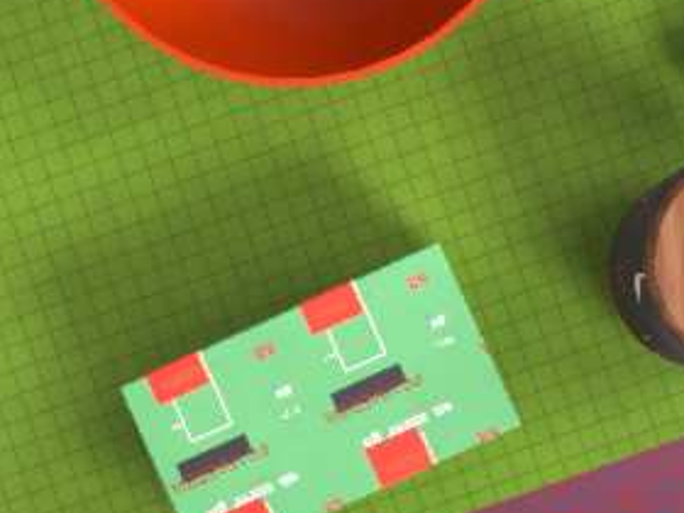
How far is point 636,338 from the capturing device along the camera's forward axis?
23.80 inches

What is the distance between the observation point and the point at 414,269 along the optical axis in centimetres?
55.0

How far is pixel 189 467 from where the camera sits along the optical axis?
21.75 inches

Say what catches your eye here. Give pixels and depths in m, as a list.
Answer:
- box (318, 406): 0.550 m

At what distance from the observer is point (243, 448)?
551 millimetres

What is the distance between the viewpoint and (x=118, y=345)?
2.054ft

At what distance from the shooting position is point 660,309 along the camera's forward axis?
19.95 inches

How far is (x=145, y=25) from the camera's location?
57.3 cm

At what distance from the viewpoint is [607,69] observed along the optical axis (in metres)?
0.617
